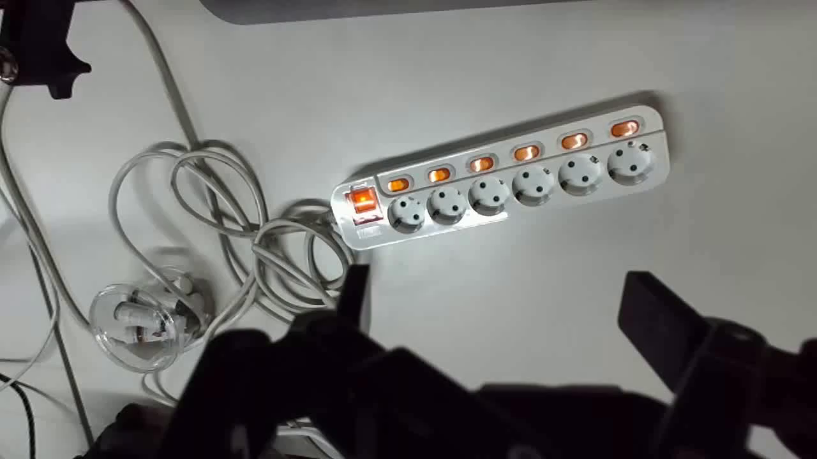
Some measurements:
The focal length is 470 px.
### What would you say the width of the white power strip is, in m?
0.076 meters.

### How much does the white power strip measure along its longest side, in m?
0.315 meters.

### Estimate the distance between the camera and the white power strip. (Unit: m)
0.433 meters.

